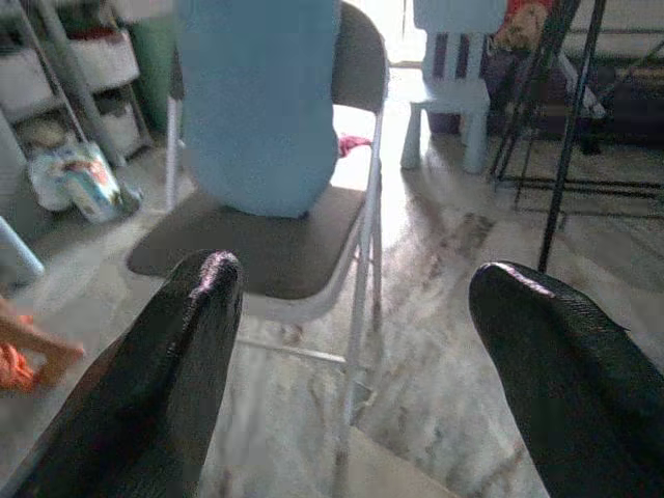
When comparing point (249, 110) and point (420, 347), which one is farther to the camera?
point (420, 347)

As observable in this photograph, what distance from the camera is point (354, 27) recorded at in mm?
654

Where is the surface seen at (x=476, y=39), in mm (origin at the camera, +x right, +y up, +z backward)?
(493, 731, -1478)

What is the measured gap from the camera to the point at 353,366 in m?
0.758

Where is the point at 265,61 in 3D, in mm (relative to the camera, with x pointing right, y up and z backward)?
(-106, 282, -637)

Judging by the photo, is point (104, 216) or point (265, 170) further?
point (104, 216)

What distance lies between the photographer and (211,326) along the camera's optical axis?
3.01 inches

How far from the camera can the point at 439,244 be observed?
122.6 cm

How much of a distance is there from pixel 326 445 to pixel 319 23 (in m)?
0.723

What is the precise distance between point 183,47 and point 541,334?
0.727 m

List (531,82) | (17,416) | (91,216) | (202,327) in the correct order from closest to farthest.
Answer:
(202,327) < (17,416) < (531,82) < (91,216)

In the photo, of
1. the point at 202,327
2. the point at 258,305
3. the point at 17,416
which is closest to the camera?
the point at 202,327

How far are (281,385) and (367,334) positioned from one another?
0.752 ft

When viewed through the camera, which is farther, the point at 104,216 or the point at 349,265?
the point at 104,216

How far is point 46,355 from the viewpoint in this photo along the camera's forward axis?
2.954 feet

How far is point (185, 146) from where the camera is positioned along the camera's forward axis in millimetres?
706

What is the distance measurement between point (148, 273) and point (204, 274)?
0.602m

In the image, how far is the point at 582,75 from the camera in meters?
0.735

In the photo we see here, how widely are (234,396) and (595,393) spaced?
899 millimetres

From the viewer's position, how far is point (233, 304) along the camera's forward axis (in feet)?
0.308

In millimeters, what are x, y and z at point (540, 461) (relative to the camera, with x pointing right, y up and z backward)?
(37, -38, -76)

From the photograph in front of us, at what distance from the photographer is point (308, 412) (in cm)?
85.0

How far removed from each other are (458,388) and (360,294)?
335mm
